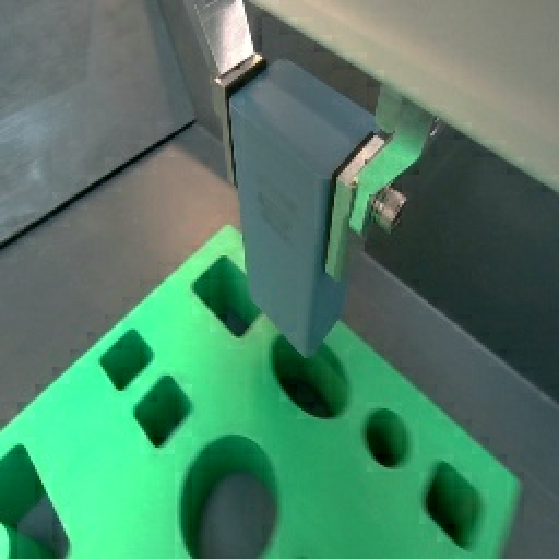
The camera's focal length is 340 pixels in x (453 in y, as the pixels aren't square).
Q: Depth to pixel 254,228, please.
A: 15.7 cm
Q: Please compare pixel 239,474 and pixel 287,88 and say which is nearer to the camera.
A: pixel 287,88
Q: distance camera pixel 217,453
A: 20.5 cm
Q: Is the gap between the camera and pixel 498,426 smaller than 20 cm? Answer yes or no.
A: no
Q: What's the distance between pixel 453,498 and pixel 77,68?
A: 46.6 cm
